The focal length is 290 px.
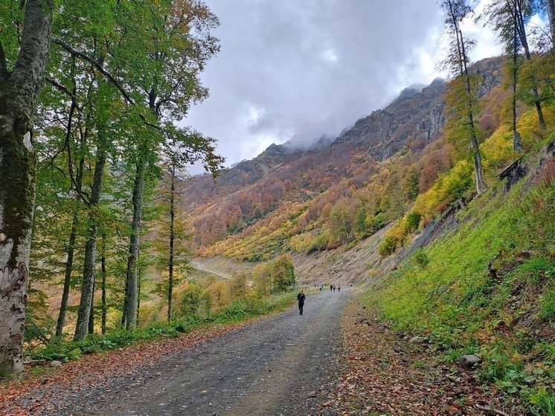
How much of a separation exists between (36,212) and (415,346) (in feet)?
35.5

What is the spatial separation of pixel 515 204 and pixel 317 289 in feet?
153

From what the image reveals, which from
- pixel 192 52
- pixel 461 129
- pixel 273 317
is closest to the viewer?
pixel 192 52

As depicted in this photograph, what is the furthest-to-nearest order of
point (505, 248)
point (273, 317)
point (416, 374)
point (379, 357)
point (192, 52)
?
point (273, 317) → point (192, 52) → point (505, 248) → point (379, 357) → point (416, 374)

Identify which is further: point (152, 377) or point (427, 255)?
point (427, 255)

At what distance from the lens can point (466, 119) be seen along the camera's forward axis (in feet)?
71.9

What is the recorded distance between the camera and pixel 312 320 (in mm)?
15773

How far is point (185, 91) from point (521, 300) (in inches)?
553

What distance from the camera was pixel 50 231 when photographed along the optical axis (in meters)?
9.08

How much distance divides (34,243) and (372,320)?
15.7 meters

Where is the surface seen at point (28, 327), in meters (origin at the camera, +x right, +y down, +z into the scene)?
(-8.66, 4.17, 10.10)

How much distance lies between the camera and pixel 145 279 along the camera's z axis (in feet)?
67.1

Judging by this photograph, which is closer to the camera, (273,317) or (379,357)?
(379,357)

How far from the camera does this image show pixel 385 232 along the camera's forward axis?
6656 cm

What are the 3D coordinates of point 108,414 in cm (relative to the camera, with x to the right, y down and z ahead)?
(-258, 314, 441)

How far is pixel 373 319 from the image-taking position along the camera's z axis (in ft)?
44.7

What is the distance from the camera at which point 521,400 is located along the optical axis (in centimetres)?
385

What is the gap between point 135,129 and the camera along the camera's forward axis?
298 inches

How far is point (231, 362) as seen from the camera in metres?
7.44

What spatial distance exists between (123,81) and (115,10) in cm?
251

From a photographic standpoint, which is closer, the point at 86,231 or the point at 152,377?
the point at 152,377

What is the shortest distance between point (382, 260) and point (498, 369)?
147ft

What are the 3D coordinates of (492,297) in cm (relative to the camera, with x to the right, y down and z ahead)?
(521, 216, 702)
